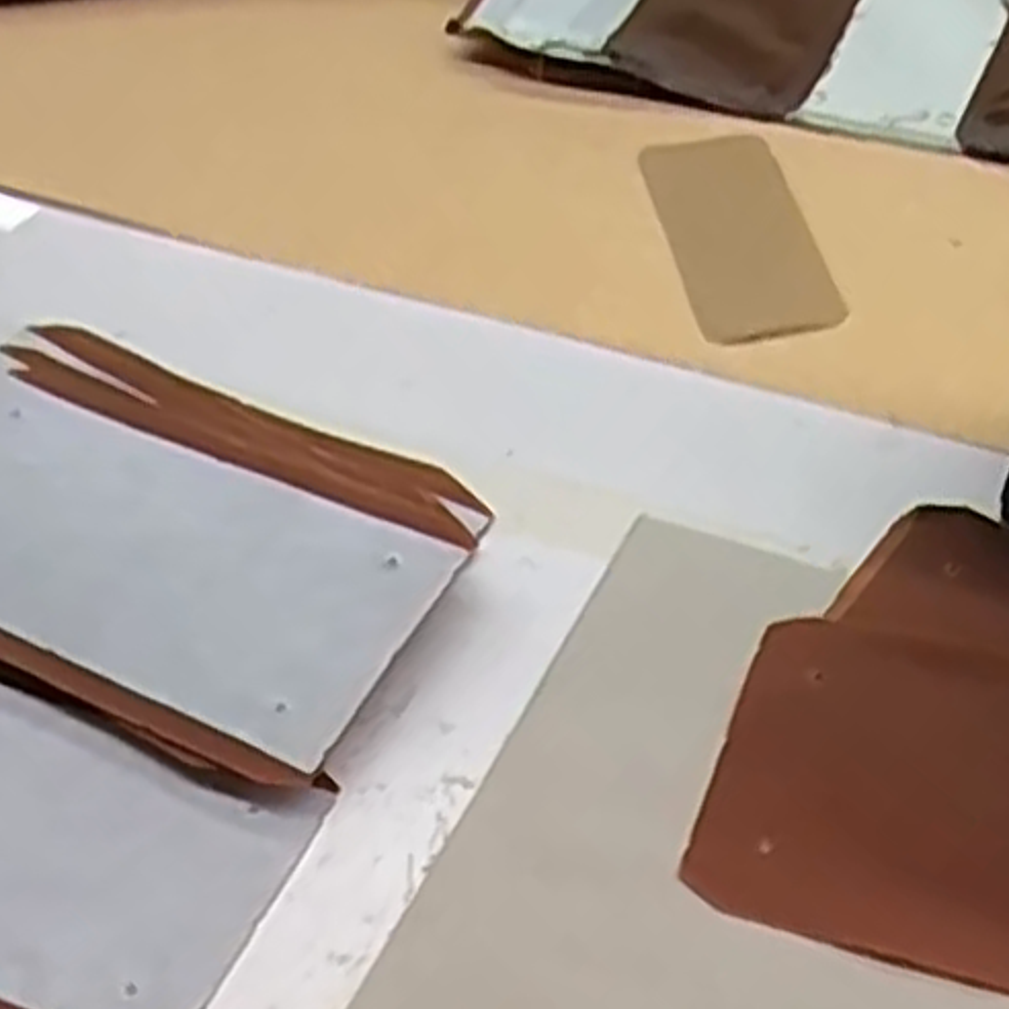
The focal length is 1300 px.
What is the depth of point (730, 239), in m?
0.663
